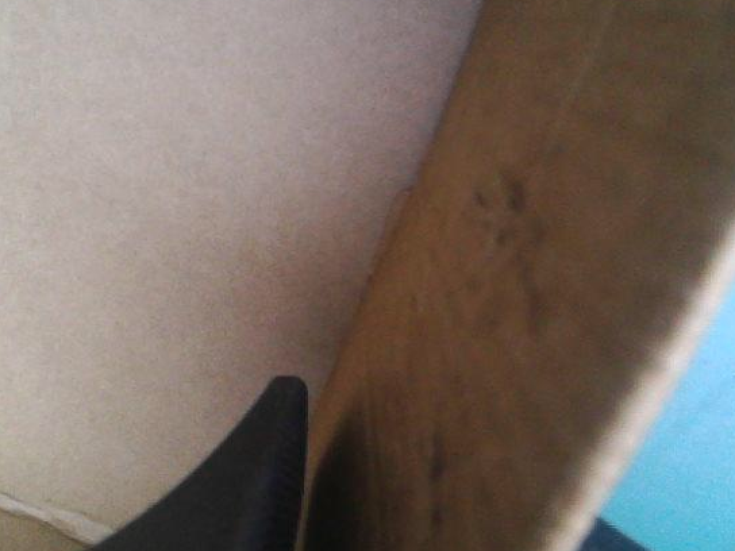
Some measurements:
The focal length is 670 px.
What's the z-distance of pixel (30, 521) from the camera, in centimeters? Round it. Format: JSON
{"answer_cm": 18}
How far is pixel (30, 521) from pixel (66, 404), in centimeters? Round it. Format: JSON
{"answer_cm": 4}
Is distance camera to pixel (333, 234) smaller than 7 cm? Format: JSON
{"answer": false}
